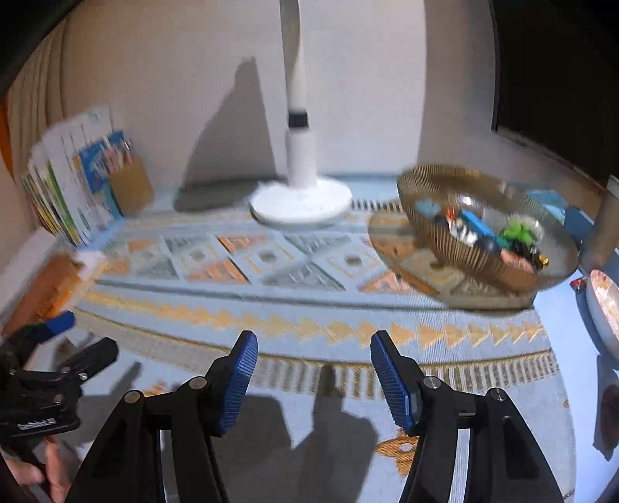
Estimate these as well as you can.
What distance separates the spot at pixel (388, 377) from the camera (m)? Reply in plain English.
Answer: Depth: 0.084 metres.
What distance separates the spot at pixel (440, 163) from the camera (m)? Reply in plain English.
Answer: Depth: 0.368 metres.
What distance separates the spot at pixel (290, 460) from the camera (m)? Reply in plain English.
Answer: Depth: 0.123 metres.
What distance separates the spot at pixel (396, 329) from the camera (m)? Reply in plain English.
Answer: Depth: 0.196 metres.
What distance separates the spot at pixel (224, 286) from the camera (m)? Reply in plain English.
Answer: Depth: 0.245 metres.
